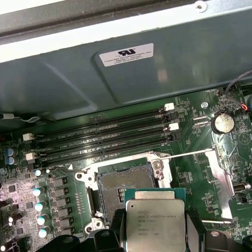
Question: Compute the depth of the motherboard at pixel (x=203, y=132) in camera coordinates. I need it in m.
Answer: 0.216 metres

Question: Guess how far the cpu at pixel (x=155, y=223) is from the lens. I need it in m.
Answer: 0.143 metres

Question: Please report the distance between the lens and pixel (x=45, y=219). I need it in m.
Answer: 0.216 metres

